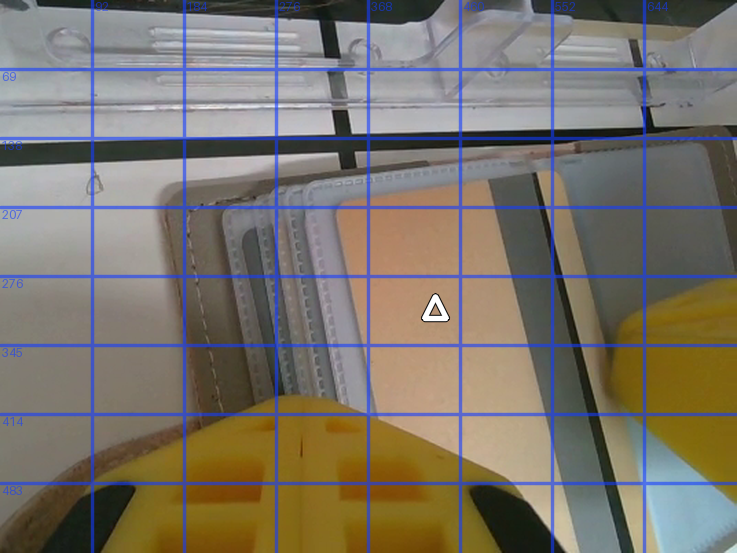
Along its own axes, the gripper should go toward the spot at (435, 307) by one inch to the right and one inch up.
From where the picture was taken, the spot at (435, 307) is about four inches away.
